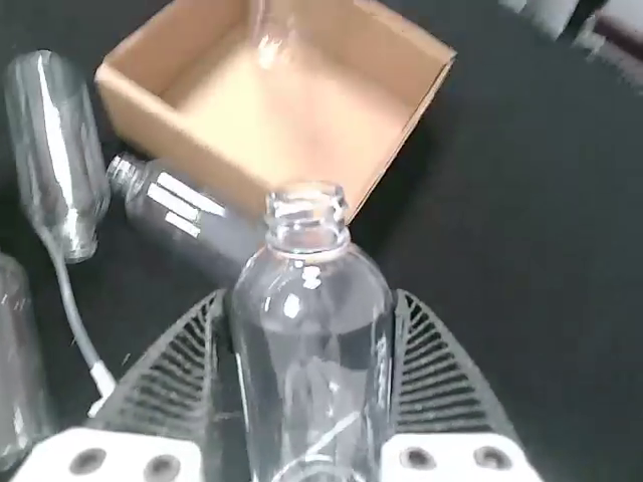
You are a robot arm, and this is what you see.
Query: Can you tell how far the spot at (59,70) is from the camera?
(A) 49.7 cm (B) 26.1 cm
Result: (B)
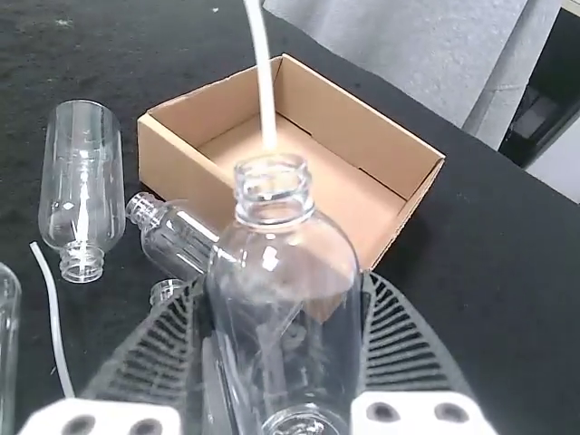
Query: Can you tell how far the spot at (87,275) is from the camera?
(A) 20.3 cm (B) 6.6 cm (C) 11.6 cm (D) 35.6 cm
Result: (A)
